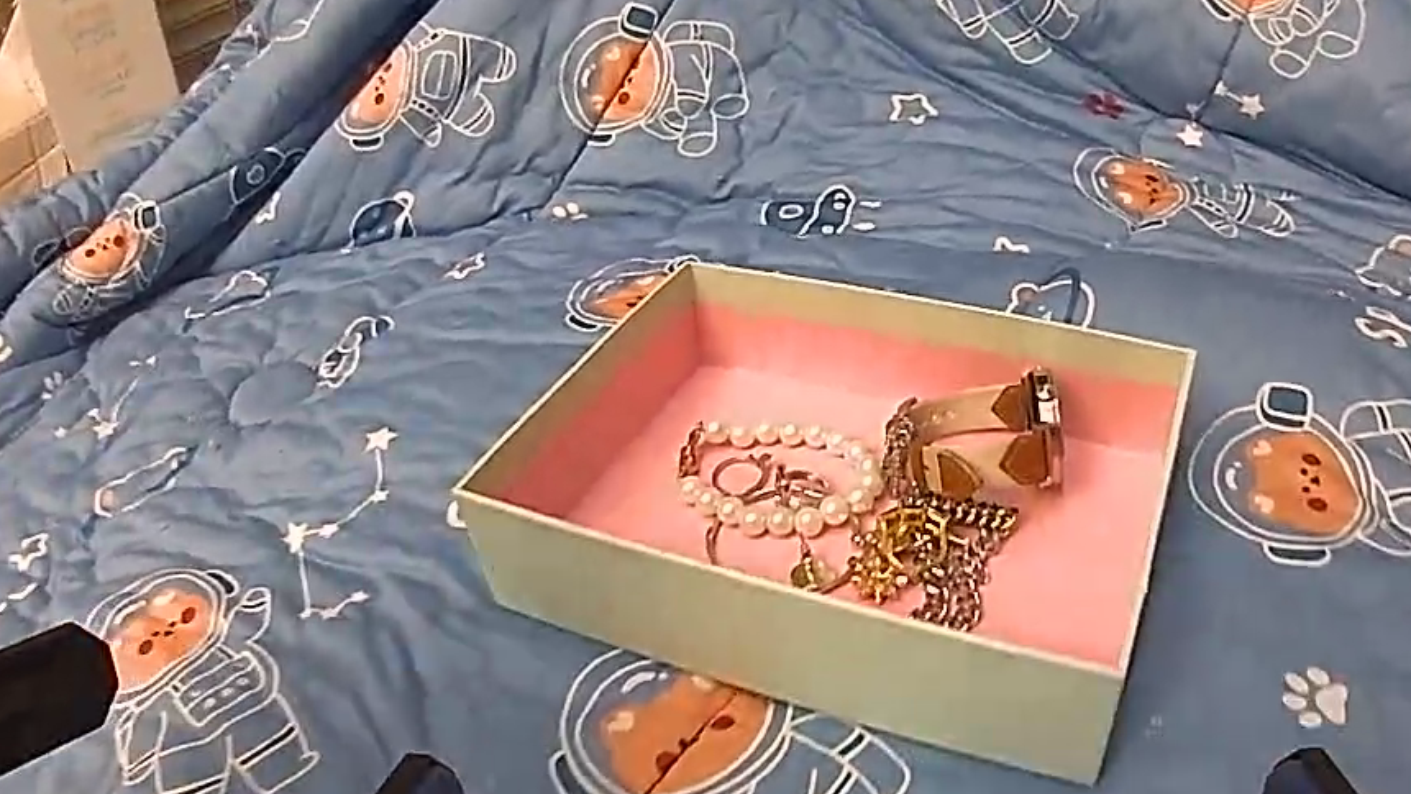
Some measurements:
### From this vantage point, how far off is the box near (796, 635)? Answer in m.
Approx. 0.258 metres.

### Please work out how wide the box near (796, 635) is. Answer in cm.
Approx. 21.0 centimetres.

